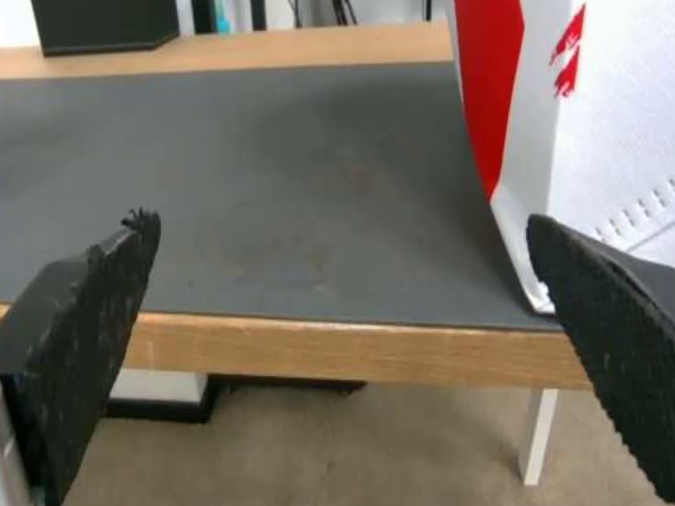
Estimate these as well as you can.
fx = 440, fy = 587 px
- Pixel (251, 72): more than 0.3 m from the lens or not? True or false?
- True
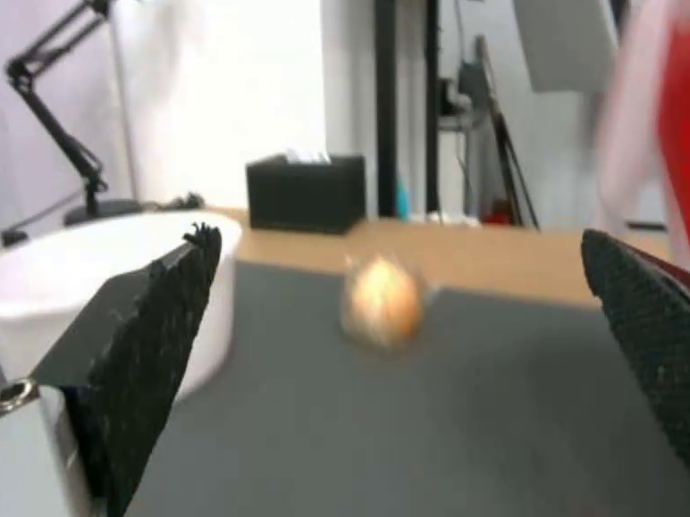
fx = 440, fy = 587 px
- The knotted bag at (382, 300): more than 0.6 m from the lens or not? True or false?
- False
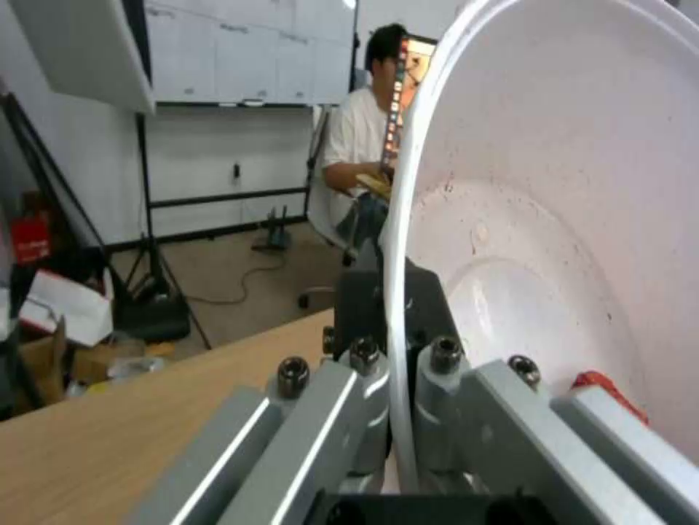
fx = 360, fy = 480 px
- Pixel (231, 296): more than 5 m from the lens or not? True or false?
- False
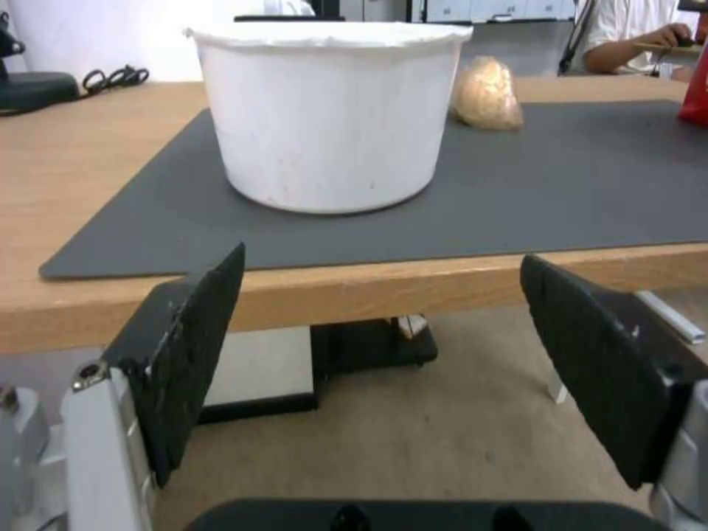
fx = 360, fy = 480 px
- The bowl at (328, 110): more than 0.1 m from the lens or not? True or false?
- True
